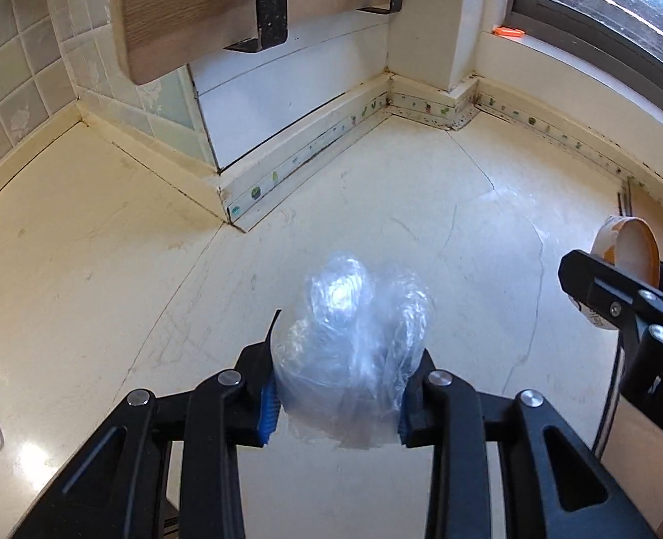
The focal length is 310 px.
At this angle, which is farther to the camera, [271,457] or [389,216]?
[389,216]

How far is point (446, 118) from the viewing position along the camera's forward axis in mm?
337

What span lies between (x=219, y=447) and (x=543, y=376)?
0.215 metres

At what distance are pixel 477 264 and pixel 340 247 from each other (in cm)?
11.0

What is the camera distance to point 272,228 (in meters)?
0.251

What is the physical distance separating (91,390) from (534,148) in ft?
1.765

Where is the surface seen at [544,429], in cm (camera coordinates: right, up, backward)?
(5.4, -4.3, -5.8)

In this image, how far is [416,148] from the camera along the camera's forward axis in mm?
312

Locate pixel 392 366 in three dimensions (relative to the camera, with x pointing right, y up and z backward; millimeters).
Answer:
(19, -30, -92)

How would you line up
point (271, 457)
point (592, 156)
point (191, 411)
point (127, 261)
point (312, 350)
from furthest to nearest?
point (592, 156), point (127, 261), point (271, 457), point (312, 350), point (191, 411)

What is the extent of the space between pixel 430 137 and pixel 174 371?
0.346 metres

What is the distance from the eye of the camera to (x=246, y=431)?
2.90 inches

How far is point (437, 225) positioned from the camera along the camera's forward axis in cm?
25.2

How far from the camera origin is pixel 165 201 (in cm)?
27.3

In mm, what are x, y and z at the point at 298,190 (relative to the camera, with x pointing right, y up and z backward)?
(-30, 71, -274)

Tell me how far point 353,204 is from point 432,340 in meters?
0.133

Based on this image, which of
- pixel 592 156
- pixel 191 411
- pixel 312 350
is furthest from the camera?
pixel 592 156

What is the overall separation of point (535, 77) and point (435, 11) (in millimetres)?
180

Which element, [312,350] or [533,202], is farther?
[533,202]

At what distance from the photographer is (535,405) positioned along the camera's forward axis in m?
0.066

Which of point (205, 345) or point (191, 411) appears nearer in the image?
point (191, 411)

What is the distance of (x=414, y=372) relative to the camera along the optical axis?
0.304 feet

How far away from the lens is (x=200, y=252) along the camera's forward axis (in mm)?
239
